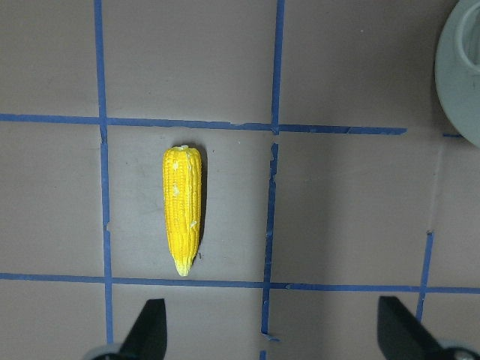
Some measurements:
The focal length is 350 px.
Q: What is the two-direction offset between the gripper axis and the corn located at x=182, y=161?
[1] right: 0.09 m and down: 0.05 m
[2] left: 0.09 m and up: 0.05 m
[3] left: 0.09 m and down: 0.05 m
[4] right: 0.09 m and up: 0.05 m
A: 2
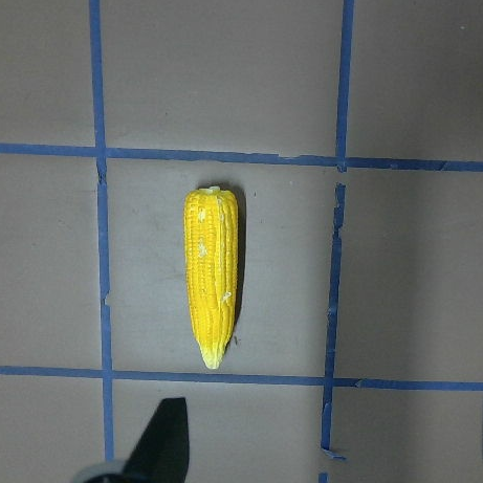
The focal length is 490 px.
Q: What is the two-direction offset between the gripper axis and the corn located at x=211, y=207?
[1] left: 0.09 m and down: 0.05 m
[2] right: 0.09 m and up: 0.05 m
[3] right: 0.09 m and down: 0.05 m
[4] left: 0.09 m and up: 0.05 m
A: 4
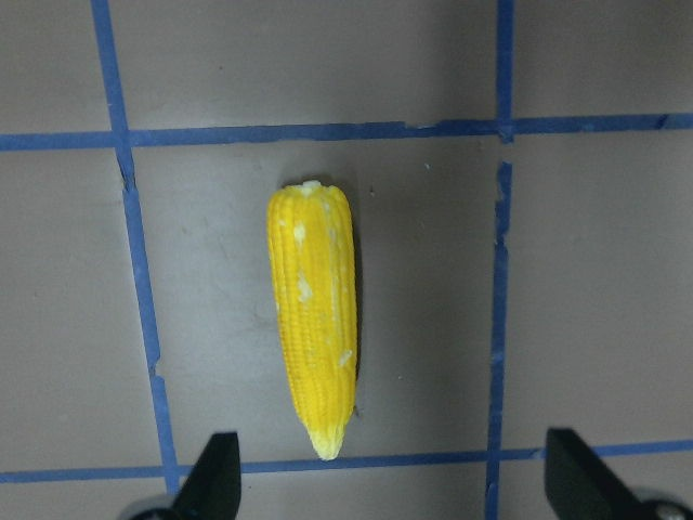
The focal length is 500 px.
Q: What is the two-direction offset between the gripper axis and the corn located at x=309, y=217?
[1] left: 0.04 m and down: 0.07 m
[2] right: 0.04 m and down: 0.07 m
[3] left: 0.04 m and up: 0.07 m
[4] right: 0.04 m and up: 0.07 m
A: 3
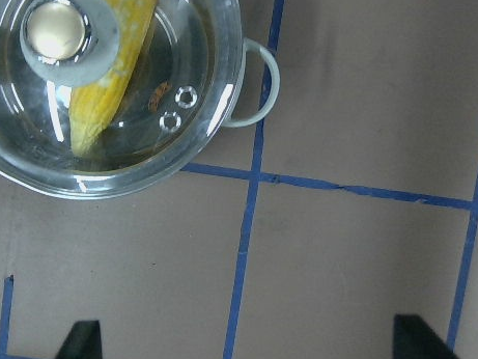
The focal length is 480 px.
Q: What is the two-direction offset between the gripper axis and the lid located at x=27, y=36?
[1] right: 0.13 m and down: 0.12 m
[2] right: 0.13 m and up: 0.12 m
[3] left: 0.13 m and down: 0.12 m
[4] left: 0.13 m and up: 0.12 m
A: 4
